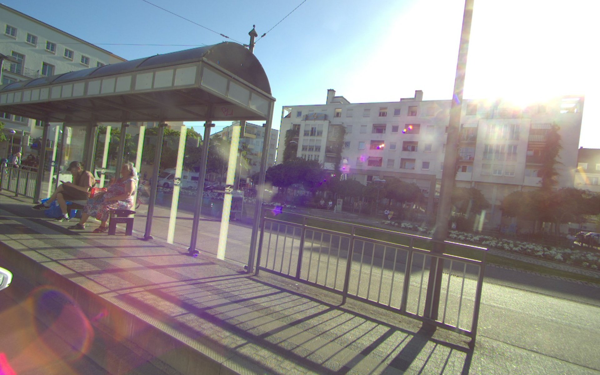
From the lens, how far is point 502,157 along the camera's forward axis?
156 feet

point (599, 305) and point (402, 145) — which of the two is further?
point (402, 145)

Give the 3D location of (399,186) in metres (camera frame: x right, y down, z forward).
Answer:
(11.79, -1.15, 37.13)

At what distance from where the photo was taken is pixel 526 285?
7826mm

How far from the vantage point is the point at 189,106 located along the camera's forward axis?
5.54 m

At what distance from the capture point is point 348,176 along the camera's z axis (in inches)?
2205

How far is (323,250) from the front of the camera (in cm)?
896

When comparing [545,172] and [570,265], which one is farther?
[545,172]

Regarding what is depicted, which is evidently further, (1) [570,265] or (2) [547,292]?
(1) [570,265]

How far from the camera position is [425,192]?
163ft

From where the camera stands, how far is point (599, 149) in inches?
2764

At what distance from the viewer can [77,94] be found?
4.90m

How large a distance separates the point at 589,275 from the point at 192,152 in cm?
4557

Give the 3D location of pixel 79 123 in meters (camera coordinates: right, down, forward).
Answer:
(-5.51, -1.72, 7.64)

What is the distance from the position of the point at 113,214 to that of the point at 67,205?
1917mm

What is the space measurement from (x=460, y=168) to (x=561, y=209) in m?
27.6

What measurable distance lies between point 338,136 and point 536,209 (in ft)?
115

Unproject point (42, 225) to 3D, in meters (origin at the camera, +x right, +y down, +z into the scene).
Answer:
(-4.75, 0.52, 5.65)

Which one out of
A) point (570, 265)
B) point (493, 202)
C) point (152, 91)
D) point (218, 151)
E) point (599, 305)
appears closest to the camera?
point (152, 91)

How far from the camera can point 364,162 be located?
5467cm

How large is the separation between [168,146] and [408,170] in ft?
123

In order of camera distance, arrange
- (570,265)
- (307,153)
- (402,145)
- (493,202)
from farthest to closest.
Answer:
(307,153) → (402,145) → (493,202) → (570,265)

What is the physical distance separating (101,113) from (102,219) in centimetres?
293
